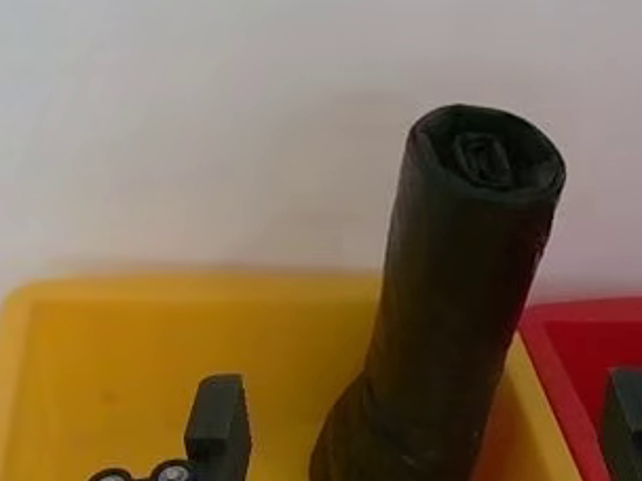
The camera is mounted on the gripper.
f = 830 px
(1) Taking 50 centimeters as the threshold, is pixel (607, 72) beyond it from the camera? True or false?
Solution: False.
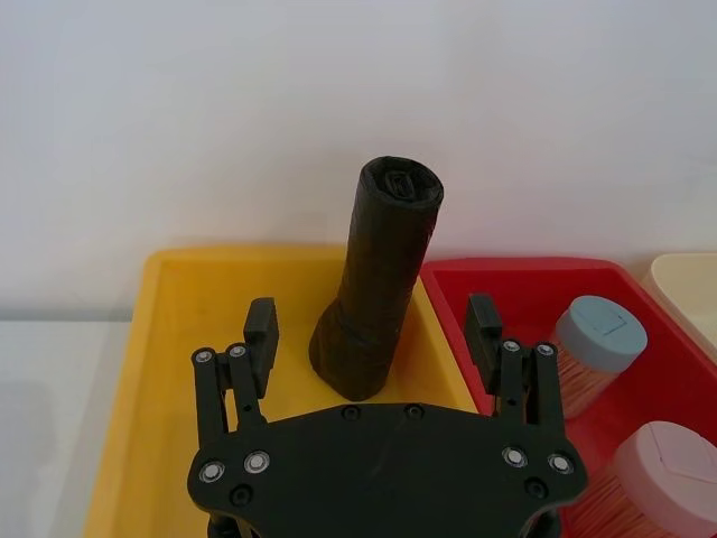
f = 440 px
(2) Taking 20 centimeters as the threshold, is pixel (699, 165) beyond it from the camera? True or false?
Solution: True.
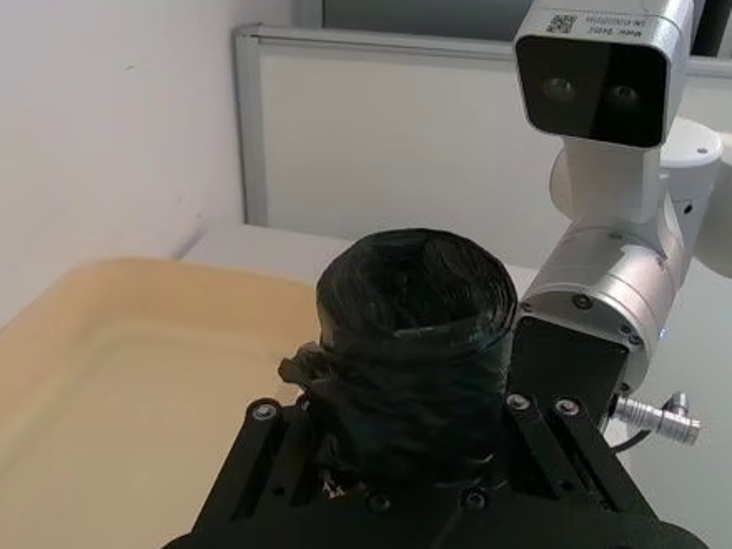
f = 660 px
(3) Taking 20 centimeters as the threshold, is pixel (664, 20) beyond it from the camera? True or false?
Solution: False.
